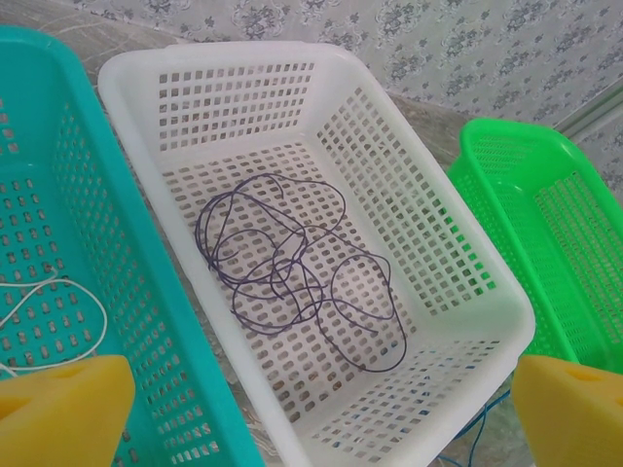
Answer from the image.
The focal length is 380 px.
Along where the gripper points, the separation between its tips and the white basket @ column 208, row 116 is 11.9 inches.
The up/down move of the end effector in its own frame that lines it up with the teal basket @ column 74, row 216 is 1.7 inches down.
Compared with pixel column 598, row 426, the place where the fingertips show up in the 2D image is higher.
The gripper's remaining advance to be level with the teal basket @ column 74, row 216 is 7.9 inches.
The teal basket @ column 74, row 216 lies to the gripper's left.
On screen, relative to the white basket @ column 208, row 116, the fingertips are lower.
